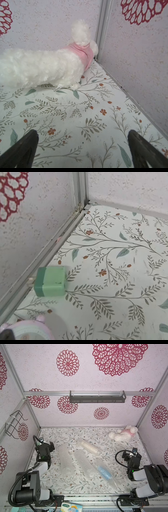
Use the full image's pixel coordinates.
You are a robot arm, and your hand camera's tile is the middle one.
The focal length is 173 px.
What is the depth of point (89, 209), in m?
0.449
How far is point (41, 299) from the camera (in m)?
0.275
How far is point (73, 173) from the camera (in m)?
0.446
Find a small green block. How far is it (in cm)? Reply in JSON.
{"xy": [50, 282], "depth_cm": 26.8}
